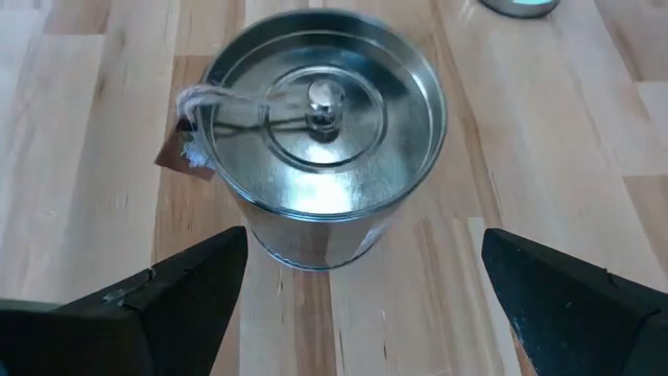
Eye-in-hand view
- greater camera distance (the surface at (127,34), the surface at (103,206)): The surface at (127,34).
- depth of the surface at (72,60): 21.1 centimeters.
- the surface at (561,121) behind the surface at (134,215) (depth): 4.1 centimeters.
